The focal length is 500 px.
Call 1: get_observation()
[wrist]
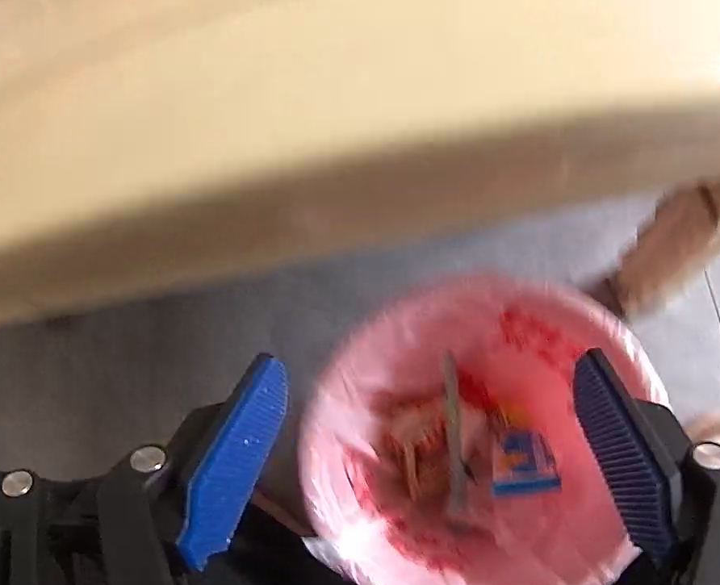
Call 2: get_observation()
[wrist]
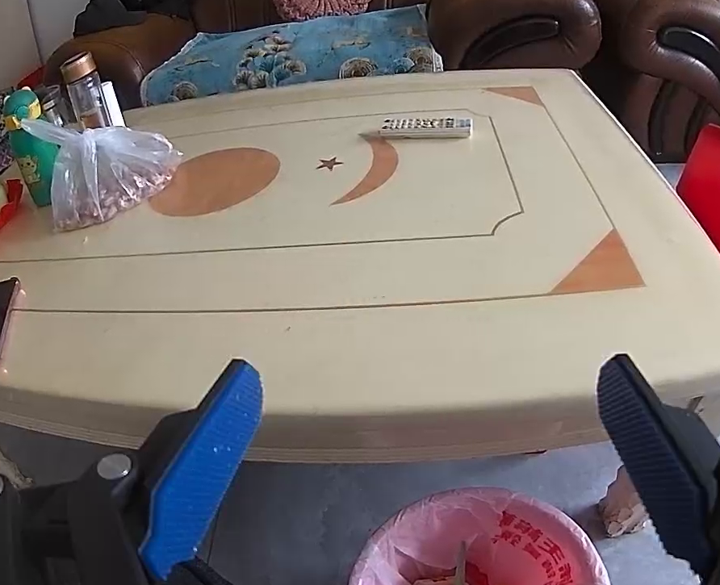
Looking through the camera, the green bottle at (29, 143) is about 66 cm away.
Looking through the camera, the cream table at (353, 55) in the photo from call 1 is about 20 cm away.
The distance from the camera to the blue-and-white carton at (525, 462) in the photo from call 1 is 44 cm.
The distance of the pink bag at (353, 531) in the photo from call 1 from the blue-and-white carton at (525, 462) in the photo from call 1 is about 19 cm.
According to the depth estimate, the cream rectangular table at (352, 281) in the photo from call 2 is 50 cm from the camera.
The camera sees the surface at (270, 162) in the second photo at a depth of 73 cm.
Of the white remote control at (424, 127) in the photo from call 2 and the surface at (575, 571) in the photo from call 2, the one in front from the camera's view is the surface at (575, 571) in the photo from call 2.
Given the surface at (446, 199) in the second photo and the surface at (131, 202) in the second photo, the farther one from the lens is the surface at (131, 202) in the second photo.
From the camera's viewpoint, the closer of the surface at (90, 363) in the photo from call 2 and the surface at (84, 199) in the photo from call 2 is the surface at (90, 363) in the photo from call 2.
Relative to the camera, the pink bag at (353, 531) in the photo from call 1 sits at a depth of 33 cm.
